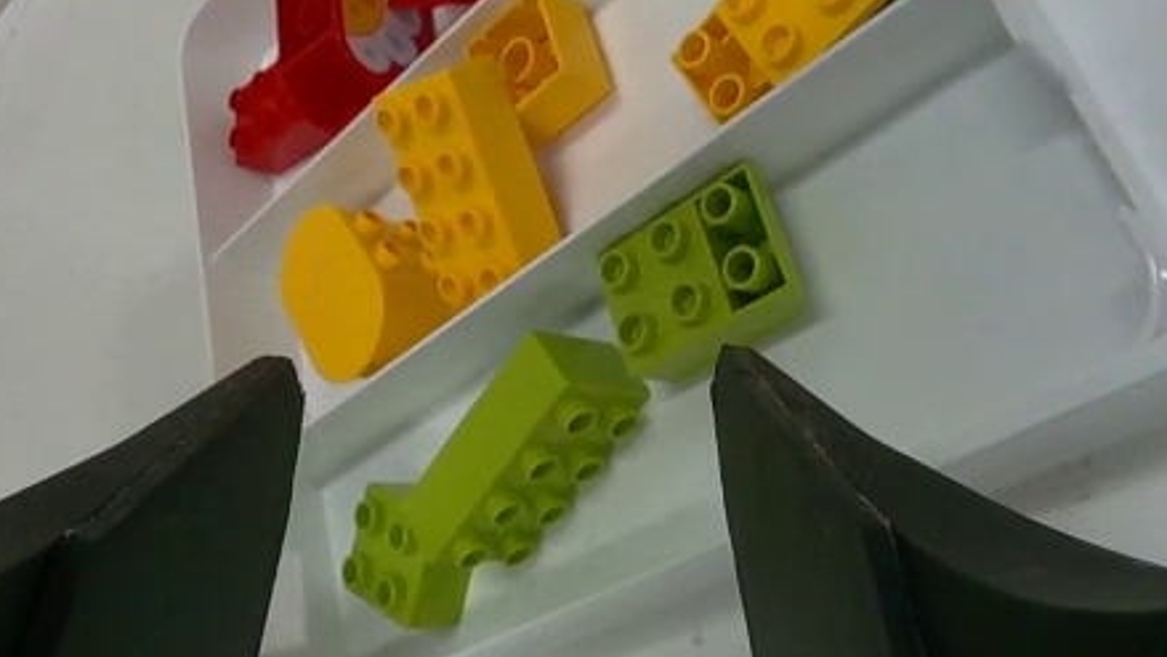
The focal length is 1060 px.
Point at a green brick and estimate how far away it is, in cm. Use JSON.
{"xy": [705, 277], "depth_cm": 23.3}
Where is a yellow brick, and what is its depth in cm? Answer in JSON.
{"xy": [469, 176], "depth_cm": 26.9}
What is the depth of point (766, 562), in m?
0.116
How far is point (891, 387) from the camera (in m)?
0.219
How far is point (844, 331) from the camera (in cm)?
22.9
